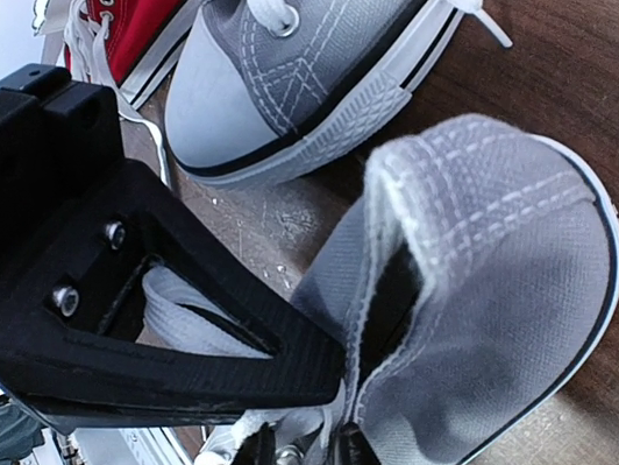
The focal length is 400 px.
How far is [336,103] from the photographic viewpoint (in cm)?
10.7

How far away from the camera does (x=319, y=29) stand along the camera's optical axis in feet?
0.303

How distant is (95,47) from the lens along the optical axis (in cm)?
19.1

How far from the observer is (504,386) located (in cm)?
7.4

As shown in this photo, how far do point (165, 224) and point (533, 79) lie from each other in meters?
0.107

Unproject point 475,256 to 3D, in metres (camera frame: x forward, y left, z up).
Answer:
(0.061, -0.027, -0.004)

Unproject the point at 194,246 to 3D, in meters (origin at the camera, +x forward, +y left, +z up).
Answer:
(0.093, 0.028, -0.003)

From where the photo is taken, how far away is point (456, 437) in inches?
3.35

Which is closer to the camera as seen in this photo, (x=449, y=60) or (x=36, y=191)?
(x=36, y=191)

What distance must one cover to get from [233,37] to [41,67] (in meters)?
0.058

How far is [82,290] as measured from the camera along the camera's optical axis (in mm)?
75

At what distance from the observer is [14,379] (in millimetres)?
64

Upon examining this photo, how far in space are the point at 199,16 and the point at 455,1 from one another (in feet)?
0.293

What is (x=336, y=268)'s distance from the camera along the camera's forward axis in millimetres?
86

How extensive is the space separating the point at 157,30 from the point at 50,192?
13.0cm

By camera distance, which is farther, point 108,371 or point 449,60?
point 449,60

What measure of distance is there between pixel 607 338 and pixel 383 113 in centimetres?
9.4

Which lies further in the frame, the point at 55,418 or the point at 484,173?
the point at 55,418

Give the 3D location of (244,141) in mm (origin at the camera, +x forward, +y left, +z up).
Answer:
(120, 20, 28)

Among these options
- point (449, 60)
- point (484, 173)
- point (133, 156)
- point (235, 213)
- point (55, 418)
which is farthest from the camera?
point (133, 156)

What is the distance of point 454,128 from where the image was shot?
6.4 cm

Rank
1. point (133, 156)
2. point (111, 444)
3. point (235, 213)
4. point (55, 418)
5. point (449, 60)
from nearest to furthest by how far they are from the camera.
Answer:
point (55, 418)
point (449, 60)
point (235, 213)
point (133, 156)
point (111, 444)

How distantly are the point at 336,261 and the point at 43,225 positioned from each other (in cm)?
6.9
